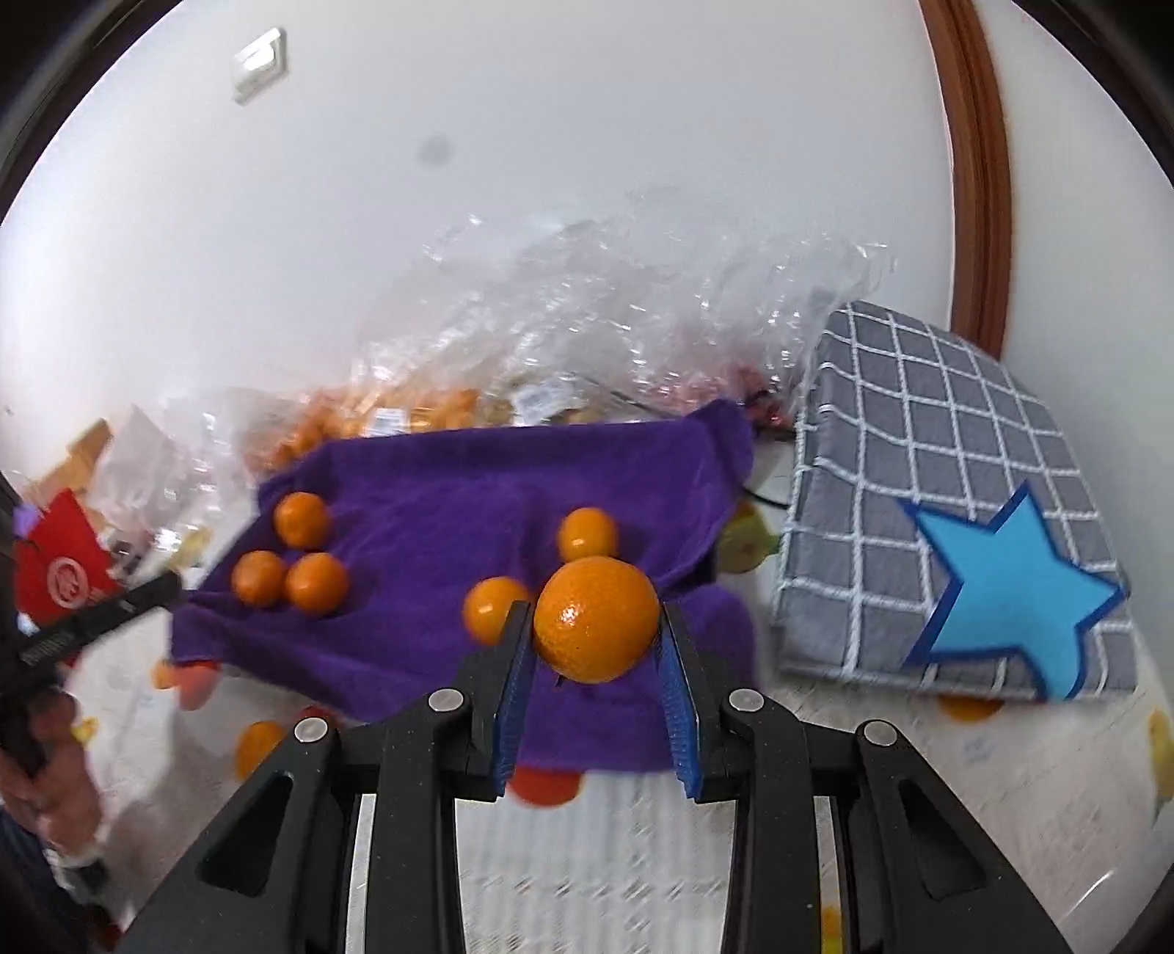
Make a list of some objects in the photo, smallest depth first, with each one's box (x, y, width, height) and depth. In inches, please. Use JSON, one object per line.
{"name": "gray checkered cushion", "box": [772, 303, 365, 395], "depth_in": 10.2}
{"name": "purple cloth", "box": [172, 402, 582, 369], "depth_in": 11.9}
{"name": "clear plastic bag", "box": [349, 189, 543, 245], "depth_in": 12.3}

